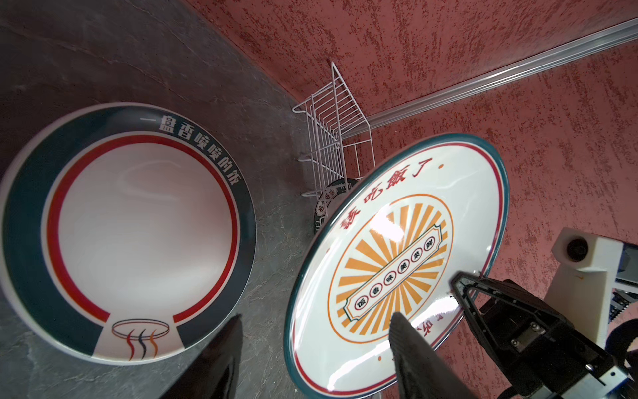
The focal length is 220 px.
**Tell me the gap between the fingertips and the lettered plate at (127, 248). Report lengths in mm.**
~179 mm

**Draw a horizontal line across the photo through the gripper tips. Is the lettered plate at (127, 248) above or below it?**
above

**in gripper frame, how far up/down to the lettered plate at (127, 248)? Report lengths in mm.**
29 mm down

